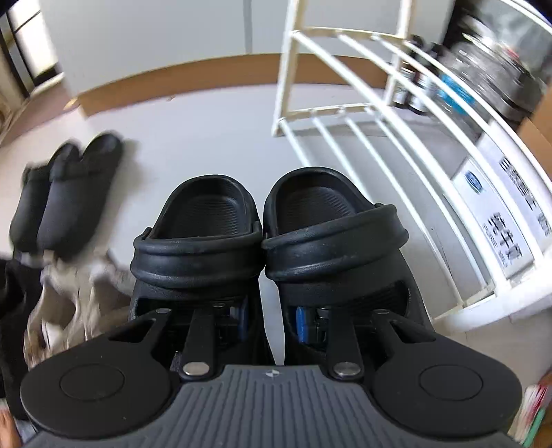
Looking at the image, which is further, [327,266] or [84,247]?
[84,247]

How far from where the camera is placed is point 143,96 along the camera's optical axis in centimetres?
53.3

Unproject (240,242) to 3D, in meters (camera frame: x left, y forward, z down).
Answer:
(0.014, 0.111, 0.004)

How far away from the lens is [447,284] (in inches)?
12.56

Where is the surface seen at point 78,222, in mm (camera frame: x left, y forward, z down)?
(314, 323, -17)

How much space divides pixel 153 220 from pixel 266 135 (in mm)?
262

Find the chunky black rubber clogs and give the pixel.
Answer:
(266, 248)

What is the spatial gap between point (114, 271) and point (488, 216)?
0.528 m

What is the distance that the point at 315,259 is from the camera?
0.103 m

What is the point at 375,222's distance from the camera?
0.103m

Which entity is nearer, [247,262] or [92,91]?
[247,262]

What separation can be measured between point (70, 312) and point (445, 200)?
628 mm

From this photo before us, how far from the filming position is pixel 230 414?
0.043 m

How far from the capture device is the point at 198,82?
1.754 feet

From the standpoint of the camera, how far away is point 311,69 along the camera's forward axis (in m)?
0.531

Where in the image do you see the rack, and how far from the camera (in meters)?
(380,131), 0.483 meters

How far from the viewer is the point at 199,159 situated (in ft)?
1.445

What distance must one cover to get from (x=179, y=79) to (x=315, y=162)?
40.2cm

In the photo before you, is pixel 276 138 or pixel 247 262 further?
pixel 276 138
